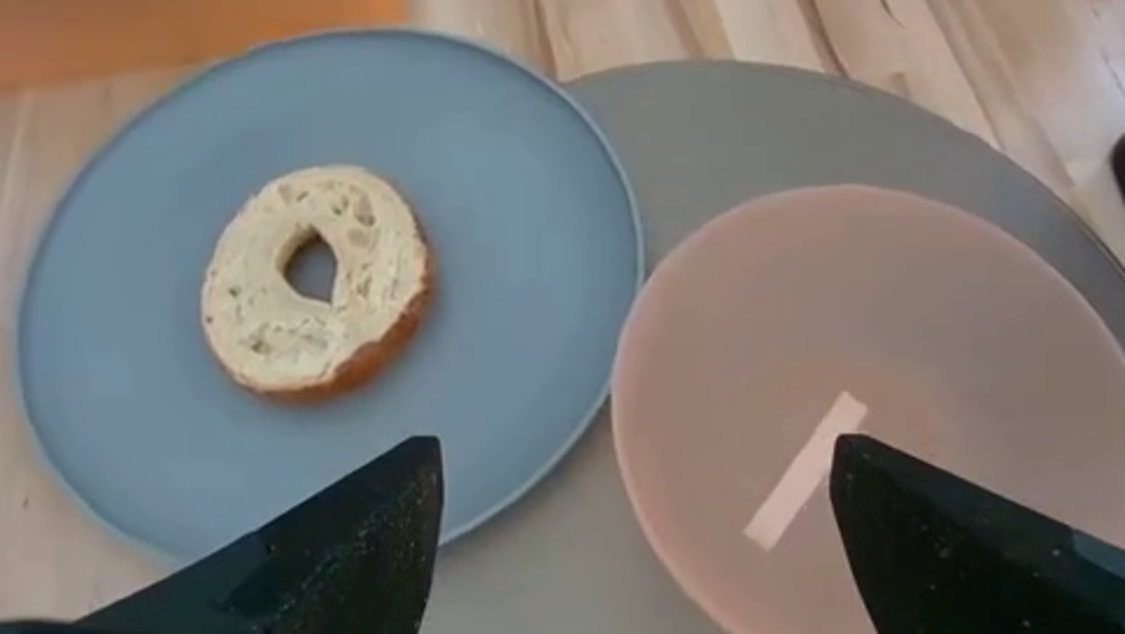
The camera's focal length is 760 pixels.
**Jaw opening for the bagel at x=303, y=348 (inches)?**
That'd be about 4.0 in.

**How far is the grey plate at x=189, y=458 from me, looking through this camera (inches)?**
It's about 11.8 in away.

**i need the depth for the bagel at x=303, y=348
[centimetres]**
Close to 30.1 cm.

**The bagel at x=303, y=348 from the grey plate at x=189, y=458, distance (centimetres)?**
6.3 cm

